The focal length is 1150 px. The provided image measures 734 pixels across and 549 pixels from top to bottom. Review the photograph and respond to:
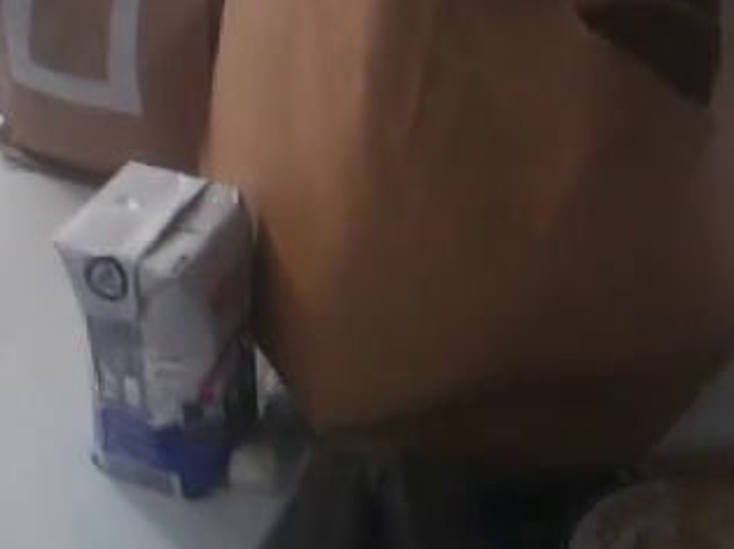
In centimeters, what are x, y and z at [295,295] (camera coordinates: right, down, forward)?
(-2.1, 0.6, 34.2)

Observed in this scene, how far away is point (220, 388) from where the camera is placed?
0.376m

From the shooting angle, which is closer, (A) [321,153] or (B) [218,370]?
(A) [321,153]

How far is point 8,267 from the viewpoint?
488 mm

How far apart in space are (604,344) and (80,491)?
0.184 meters

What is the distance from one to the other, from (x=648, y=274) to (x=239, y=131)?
0.141 m

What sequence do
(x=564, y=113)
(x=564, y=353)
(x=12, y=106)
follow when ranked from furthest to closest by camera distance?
(x=12, y=106), (x=564, y=353), (x=564, y=113)

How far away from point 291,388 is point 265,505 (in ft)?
0.143

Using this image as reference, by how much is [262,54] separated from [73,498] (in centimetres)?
16.4

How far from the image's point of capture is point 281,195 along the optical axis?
338 mm

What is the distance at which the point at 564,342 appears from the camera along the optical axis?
1.058ft

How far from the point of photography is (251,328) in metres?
0.383

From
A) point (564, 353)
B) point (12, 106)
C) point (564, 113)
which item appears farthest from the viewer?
point (12, 106)

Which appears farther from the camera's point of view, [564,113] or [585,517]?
[585,517]

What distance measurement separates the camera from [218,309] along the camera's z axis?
1.164 ft

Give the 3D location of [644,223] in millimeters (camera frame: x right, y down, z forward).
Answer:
(70, -13, 291)

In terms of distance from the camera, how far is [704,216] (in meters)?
0.307

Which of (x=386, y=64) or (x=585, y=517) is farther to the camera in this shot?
(x=585, y=517)

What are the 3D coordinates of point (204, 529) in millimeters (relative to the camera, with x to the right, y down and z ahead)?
(-53, 83, 381)

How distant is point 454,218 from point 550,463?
4.81 inches

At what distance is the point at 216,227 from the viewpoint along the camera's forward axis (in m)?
0.344

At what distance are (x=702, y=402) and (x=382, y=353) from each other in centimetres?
15.2

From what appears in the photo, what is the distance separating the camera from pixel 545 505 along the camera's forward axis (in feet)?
1.203
